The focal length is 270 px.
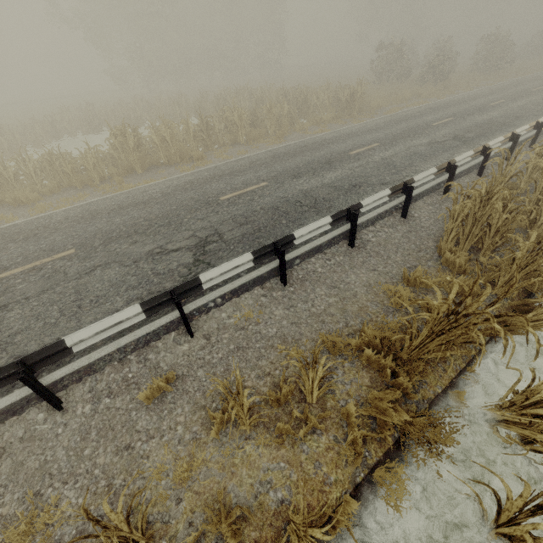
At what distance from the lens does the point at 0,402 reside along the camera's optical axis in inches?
153

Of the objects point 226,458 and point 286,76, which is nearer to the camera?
point 226,458

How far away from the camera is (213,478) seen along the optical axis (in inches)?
123

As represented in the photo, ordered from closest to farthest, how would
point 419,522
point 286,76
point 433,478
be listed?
point 419,522 → point 433,478 → point 286,76

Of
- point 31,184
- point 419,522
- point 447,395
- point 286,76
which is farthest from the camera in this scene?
point 286,76

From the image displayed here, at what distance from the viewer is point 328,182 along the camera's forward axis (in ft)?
28.9

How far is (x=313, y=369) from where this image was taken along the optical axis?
3150mm

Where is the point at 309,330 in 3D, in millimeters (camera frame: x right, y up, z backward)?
(644, -1005, -4629)

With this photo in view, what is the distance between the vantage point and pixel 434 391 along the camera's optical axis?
12.6ft

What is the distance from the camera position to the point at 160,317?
4.91m

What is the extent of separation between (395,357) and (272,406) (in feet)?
6.52

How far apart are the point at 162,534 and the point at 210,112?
24.9 metres

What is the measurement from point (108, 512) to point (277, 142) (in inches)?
564

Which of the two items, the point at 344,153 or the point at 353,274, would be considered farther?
the point at 344,153

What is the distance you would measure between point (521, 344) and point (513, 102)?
18.5m

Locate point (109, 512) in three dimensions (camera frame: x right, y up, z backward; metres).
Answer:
(-1.29, -1.91, -2.15)

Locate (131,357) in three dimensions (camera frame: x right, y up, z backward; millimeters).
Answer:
(-2277, -1405, -4430)

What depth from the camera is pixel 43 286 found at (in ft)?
18.8

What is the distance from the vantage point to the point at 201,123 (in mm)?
13641

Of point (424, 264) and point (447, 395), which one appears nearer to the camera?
point (447, 395)

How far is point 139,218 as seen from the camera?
25.7 ft
